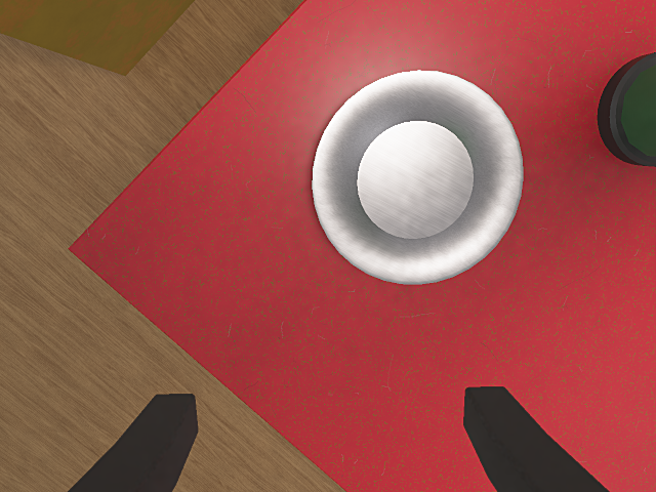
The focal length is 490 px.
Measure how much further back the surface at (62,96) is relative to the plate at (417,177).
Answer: around 82 cm
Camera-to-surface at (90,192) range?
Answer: around 128 cm
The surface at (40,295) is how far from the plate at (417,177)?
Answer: around 128 cm
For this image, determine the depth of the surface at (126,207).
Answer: around 40 cm
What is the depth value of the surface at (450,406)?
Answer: around 46 cm
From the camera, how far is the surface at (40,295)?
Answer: around 134 cm
